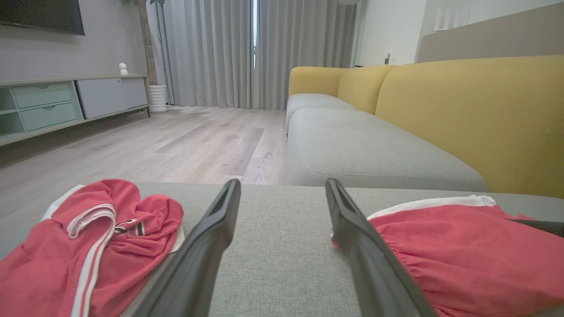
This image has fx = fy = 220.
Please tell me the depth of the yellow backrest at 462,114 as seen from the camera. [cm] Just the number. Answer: 75.8
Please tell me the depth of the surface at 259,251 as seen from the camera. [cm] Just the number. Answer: 25.0
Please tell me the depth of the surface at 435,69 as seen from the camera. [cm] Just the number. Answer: 96.4
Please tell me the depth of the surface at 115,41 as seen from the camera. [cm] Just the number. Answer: 241.7
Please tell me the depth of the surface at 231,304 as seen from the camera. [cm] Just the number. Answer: 19.1
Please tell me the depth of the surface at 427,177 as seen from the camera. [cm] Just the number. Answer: 57.8
